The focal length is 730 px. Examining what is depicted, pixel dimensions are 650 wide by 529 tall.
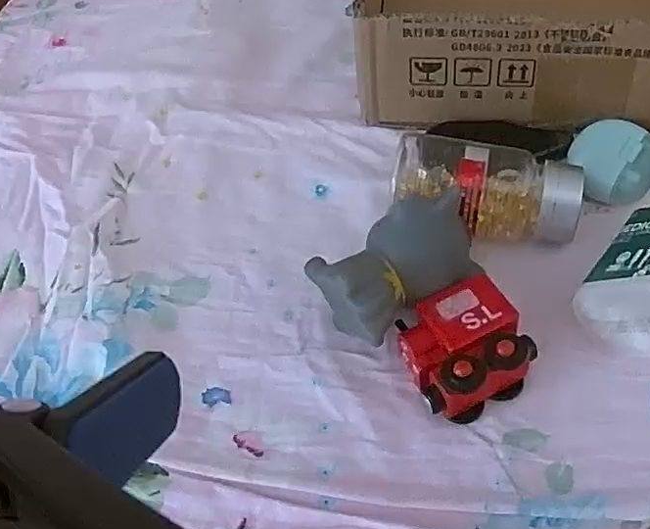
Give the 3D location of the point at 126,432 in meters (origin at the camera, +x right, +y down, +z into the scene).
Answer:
(-0.036, 0.030, 0.125)

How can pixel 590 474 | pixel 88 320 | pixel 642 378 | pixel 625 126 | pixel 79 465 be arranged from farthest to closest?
pixel 625 126 → pixel 88 320 → pixel 642 378 → pixel 590 474 → pixel 79 465

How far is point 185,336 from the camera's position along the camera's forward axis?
0.34 meters

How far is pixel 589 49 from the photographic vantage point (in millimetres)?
353

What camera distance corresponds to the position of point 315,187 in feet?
1.28

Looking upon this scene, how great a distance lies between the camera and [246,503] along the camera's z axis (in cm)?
28.6

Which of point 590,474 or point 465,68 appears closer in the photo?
point 590,474

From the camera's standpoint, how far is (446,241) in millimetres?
314

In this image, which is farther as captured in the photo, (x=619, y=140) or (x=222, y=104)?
(x=222, y=104)

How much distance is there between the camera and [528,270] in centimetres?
34.6

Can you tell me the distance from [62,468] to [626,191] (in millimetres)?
338

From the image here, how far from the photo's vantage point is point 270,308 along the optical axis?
346mm

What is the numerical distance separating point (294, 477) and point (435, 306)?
0.09 meters

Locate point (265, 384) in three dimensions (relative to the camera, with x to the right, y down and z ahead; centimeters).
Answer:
(-2.7, 5.3, 32.1)

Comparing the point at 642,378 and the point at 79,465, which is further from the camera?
the point at 642,378

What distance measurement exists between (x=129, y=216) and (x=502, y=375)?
212mm

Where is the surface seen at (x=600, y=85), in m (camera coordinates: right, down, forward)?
(0.150, -0.097, 0.370)

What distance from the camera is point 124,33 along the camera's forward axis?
19.35 inches

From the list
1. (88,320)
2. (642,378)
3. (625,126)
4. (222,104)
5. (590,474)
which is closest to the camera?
(590,474)

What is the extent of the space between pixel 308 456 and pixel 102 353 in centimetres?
10.9

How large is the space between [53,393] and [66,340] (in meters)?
0.03

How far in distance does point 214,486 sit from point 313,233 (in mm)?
140

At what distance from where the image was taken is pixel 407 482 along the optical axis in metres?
0.29
